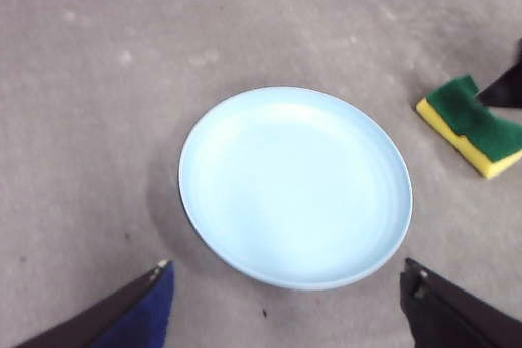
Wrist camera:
1. Quick check: does the cloth at pixel column 476, row 126 need to move right to match the stationary gripper's horizontal position? Return JSON.
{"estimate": false}
2. To get to the cloth at pixel column 476, row 126, must the plate at pixel column 295, row 186 move right or left in the picture? Return JSON.
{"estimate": "right"}
3. To reach the cloth at pixel column 476, row 126, which vertical direction in the picture must the plate at pixel column 295, row 186 travel? Return JSON.
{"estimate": "up"}
